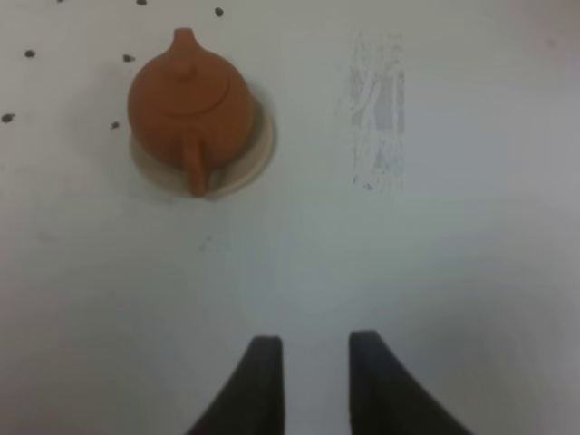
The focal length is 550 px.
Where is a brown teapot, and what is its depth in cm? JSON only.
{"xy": [190, 99], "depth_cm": 36.3}
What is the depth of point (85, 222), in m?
0.395
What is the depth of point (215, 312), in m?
0.363
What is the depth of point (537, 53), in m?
0.470
